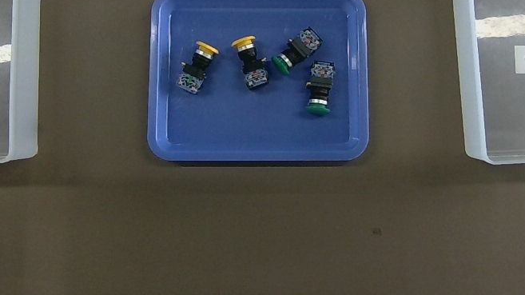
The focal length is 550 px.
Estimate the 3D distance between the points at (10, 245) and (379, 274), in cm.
56.2
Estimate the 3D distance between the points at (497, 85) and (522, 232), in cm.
23.1
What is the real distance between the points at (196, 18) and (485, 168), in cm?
51.8
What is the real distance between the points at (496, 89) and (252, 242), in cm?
45.9
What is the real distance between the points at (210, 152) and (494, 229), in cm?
45.8
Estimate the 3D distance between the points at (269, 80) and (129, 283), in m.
0.376
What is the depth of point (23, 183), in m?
0.848
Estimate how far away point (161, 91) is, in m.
0.853
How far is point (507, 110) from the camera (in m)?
0.877
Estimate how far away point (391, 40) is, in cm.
88.9
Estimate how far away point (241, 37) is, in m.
0.875
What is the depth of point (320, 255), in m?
0.848
